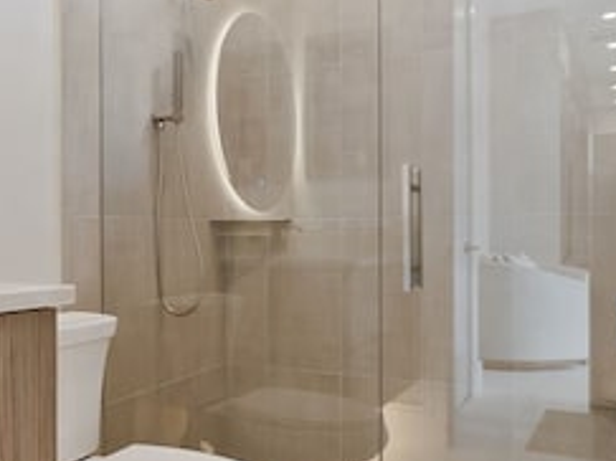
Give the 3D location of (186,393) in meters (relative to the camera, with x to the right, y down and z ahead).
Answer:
(-0.38, 0.50, 2.38)

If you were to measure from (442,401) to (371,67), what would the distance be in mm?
958

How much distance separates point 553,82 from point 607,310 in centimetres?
61

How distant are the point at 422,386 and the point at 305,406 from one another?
34 cm

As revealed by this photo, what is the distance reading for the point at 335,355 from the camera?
2.34 m

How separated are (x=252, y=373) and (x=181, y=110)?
838 mm

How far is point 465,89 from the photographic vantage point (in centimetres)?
228

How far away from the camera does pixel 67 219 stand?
212 centimetres

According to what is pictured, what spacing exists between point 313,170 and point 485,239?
1.64ft

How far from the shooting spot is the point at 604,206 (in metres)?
2.22

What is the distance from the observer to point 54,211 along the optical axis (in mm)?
2082

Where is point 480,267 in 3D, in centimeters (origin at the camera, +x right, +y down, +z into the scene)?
(45, 10, 228)

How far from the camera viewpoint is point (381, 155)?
7.42 feet

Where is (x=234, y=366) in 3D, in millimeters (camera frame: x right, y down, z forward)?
(-235, 416, 2411)

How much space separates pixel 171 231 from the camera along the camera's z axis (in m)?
2.39

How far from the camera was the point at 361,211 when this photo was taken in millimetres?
2280

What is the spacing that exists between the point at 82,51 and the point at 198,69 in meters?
0.36

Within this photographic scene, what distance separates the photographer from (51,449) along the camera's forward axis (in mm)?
1208
